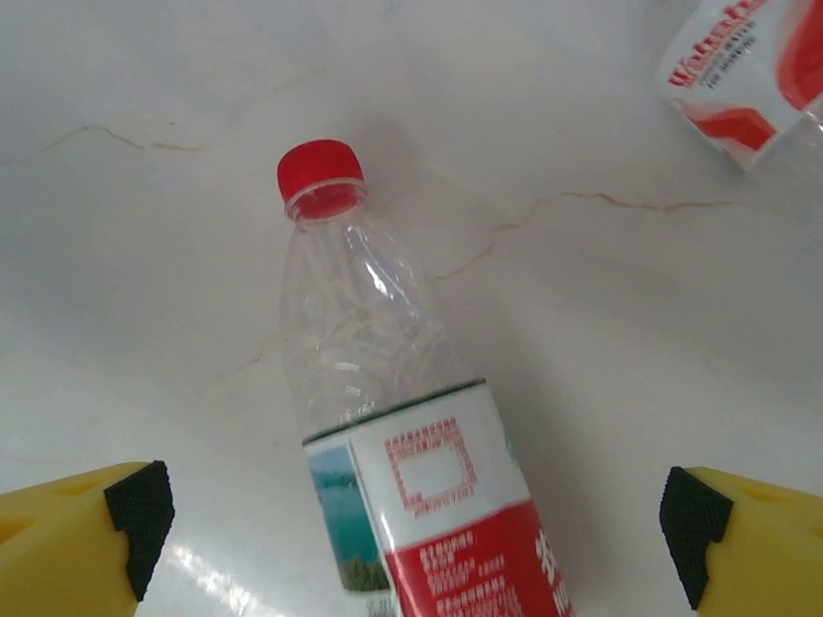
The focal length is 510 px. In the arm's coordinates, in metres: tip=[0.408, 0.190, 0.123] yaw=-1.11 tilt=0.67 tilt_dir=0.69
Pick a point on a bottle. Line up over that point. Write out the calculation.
Bottle: at (432, 523)
Spot straight below the gripper: (446, 459)
Error right in the picture ≈ -0.004 m
Error up in the picture ≈ -0.017 m
Picture right, in the arm's axes = (cos(yaw), sin(yaw)) = (cos(-1.11), sin(-1.11)) = (0.445, -0.896)
Picture up, in the arm's axes = (-sin(yaw), cos(yaw)) = (0.896, 0.445)
Move = error right × picture right + error up × picture up = -0.004 × (0.445, -0.896) + (-0.017) × (0.896, 0.445) = (-0.017, -0.004) m
Goal = tip + move = (0.408, 0.190) + (-0.017, -0.004) = (0.391, 0.186) m
Distance to move = √((-0.017)² + (-0.004)²) = 0.017 m
Lined up before moving (within 0.02 m)? 0.017 < 0.02, so yes
